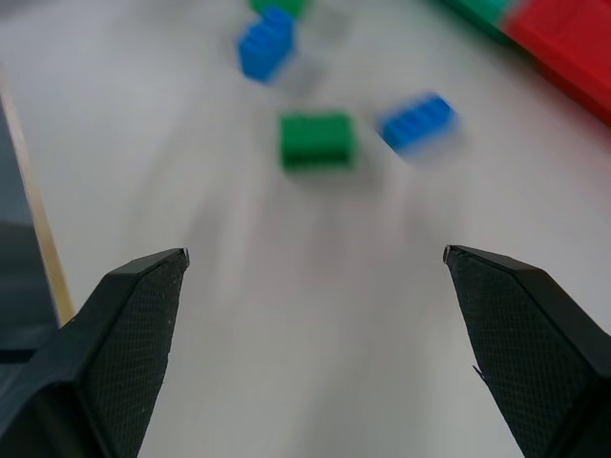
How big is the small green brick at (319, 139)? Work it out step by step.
Actual size ≈ 3.3 cm
Endpoints: (279, 142), (355, 138)
Apparent size = √((355 − 279)² + (142 − 138)²) = 76 px
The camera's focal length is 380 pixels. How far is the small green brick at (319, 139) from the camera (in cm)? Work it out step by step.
Depth = focal length × actual size / apparent size = 380 × 3.3 / 76 = 16.5 cm
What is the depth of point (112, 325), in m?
0.062
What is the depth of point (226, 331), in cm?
14.0
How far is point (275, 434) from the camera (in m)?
0.123
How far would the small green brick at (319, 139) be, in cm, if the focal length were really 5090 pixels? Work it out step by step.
Depth = focal length × actual size / apparent size = 5090 × 3.3 / 76 = 221.0 cm
